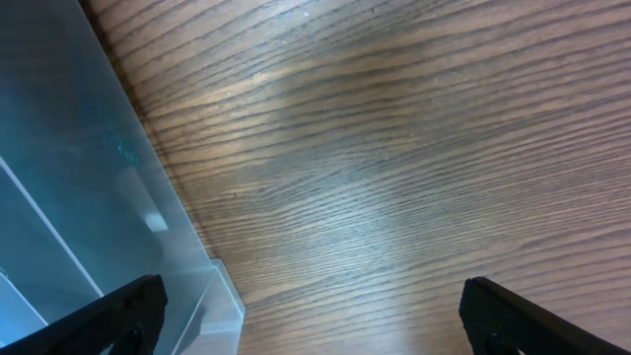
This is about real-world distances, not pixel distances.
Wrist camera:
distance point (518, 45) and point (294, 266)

8.2 inches

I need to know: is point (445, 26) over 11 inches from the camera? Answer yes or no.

no

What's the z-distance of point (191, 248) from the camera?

9.5 inches

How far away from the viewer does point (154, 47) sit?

7.5 inches

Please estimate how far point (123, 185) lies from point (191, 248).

3.0 inches

